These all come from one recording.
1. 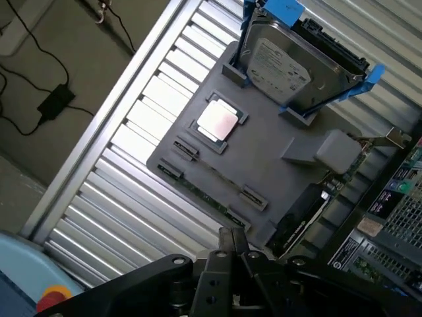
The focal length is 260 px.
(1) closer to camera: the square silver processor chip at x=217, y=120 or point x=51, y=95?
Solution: the square silver processor chip at x=217, y=120
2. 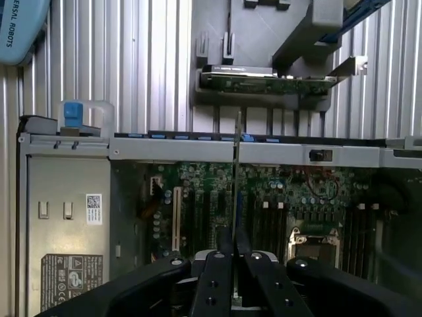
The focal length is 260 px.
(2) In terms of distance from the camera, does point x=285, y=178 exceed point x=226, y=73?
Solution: yep
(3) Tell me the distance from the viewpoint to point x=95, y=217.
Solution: 212 mm
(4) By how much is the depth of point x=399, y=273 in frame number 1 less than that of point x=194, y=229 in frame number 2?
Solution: 99 mm
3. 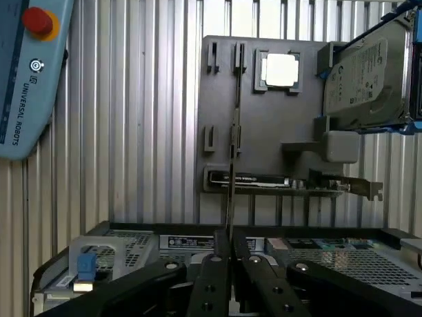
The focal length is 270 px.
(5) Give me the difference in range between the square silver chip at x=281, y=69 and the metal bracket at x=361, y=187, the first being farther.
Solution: 81 mm
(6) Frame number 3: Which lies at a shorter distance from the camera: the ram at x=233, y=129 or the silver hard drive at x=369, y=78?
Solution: the silver hard drive
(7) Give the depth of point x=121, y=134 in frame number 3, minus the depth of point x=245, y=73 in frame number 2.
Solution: 75 mm
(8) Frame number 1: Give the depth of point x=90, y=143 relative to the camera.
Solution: 361 mm
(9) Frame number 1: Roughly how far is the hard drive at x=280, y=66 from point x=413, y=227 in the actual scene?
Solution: 209 mm
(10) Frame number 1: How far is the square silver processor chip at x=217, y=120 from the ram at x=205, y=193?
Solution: 97 mm
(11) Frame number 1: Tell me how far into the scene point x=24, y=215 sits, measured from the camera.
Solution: 1021 mm
